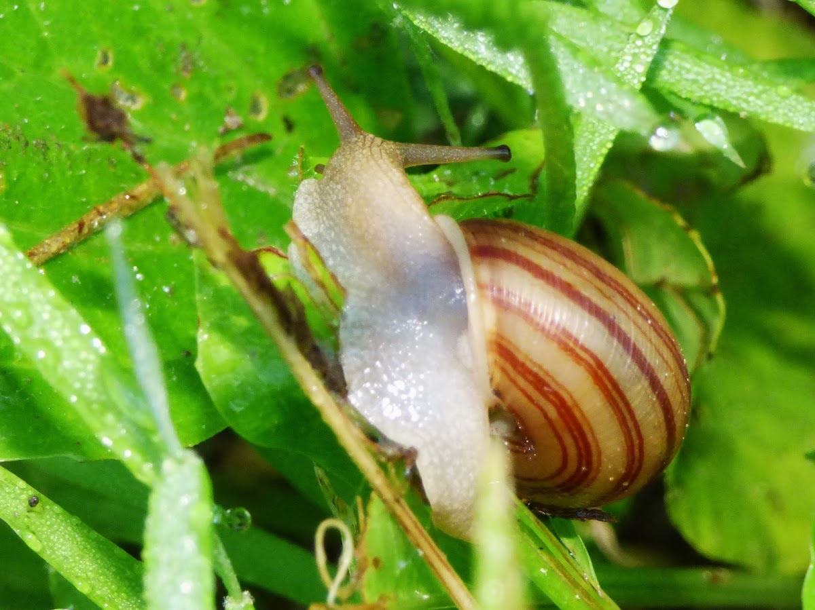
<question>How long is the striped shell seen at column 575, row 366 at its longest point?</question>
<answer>Around 0.018 m.</answer>
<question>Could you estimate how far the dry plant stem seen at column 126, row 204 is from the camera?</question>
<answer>Around 0.083 m.</answer>
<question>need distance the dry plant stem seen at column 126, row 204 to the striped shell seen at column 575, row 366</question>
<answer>Around 0.033 m.</answer>
